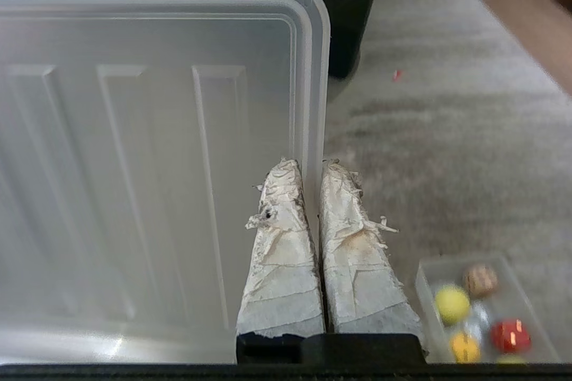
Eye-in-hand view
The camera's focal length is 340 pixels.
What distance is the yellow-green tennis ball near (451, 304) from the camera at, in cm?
65.2 centimeters.
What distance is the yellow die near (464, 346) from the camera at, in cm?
60.8 centimeters.
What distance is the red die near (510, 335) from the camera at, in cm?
62.1 centimeters.
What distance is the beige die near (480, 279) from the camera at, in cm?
68.4 centimeters.
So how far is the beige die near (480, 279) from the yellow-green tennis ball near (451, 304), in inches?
3.5 inches.
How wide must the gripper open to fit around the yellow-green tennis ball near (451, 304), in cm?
6.9 centimeters.
